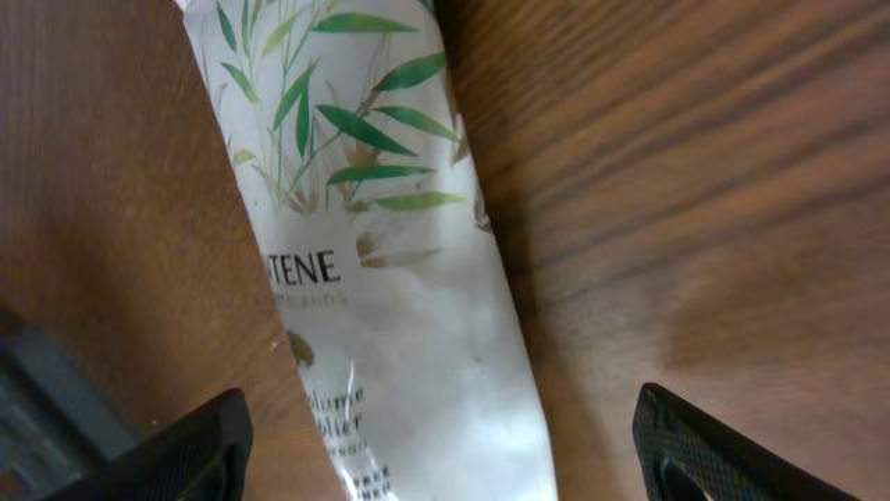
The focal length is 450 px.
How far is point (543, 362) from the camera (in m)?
0.118
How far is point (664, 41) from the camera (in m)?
0.071
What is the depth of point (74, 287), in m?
0.289
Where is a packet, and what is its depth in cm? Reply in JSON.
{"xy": [323, 70], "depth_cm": 7.9}
